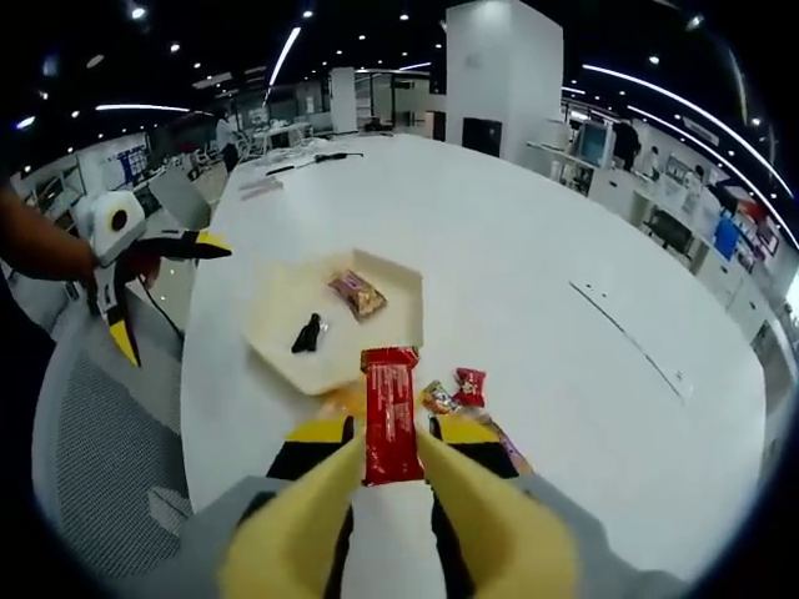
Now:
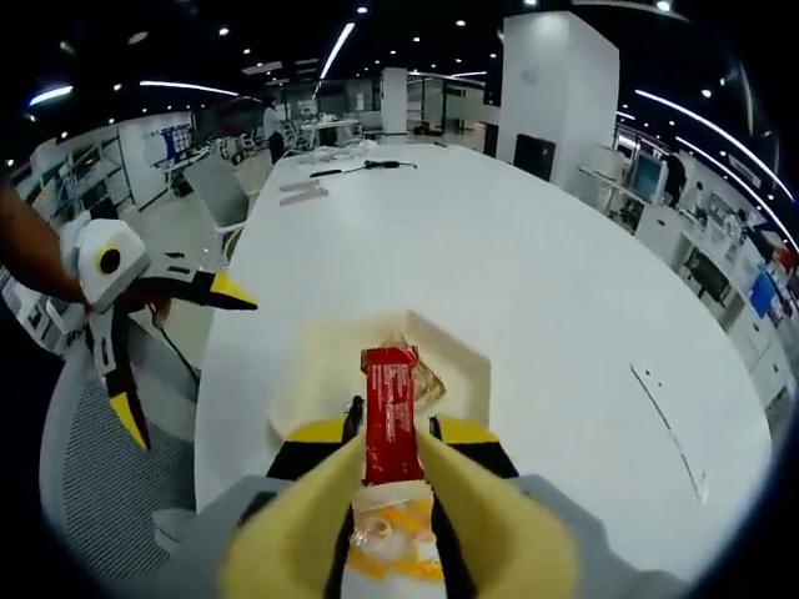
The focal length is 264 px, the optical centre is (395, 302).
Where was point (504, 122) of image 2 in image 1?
[451, 108]
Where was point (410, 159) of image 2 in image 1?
[357, 149]
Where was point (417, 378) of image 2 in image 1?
[362, 293]
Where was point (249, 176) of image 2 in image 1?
[207, 188]
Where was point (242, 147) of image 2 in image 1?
[197, 163]
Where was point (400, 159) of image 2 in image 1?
[348, 150]
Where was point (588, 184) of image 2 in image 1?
[539, 157]
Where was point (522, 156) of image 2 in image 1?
[470, 138]
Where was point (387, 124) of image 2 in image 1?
[338, 123]
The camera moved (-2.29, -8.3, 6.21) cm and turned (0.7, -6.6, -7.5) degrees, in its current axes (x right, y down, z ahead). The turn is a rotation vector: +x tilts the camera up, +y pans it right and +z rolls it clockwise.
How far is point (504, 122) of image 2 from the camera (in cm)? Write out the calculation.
Same point in image 1: (451, 108)
Lens distortion: too large to triangulate
Depth ≈ 240.1 cm
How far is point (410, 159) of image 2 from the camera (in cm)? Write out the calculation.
Same point in image 1: (357, 149)
Lens distortion: too large to triangulate
Depth ≈ 106.4 cm
